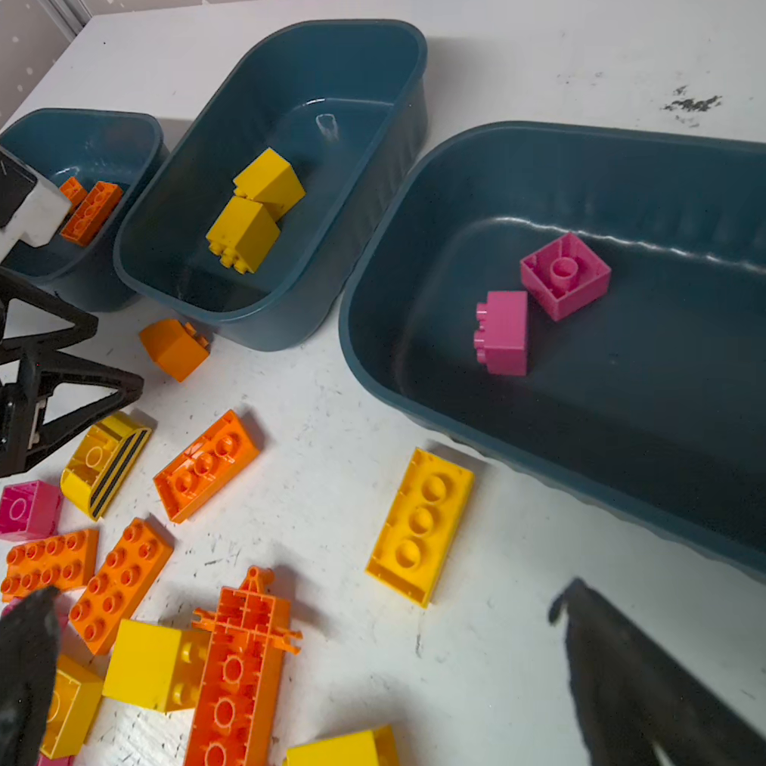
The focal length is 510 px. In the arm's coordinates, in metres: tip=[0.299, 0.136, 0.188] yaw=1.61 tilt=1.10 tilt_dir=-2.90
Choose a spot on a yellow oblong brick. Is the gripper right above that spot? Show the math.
Yellow oblong brick: pixel (423, 526)
Where the gripper would land: (451, 657)
Offset right in the picture ~ -0.003 m
Offset up in the picture ~ 0.051 m
Picture right, in the arm's axes = (cos(yaw), sin(yaw)) = (cos(1.61), sin(1.61)) = (-0.039, 0.999)
Picture up, in the arm's axes = (-sin(yaw), cos(yaw)) = (-0.999, -0.039)
Move = offset right * picture right + offset up * picture up = -0.003 * (-0.039, 0.999) + 0.051 * (-0.999, -0.039) = (-0.051, -0.005) m
Target = tip + move = (0.299, 0.136) + (-0.051, -0.005) = (0.248, 0.131) m
Length of the move = sqrt((-0.051)**2 + (-0.005)**2) = 0.051 m
Lined up (within 0.02 m)? 0.051 >= 0.02, so no
